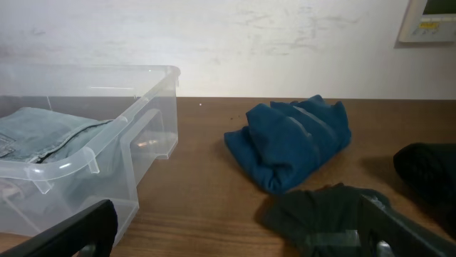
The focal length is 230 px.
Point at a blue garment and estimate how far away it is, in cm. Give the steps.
Position in the image: (296, 132)
Opposite edges: (268, 106), (318, 168)
Span in pixels = √((318 − 268)² + (168 − 106)²) = 80 px
Physical span ≈ 11.2 cm
Depth = focal length × physical span / span in pixels = 230 × 11.2 / 80 = 32.2 cm
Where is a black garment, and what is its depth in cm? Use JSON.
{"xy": [308, 214], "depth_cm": 25.4}
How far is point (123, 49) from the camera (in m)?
0.588
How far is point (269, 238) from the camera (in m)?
0.263
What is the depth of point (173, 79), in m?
0.366
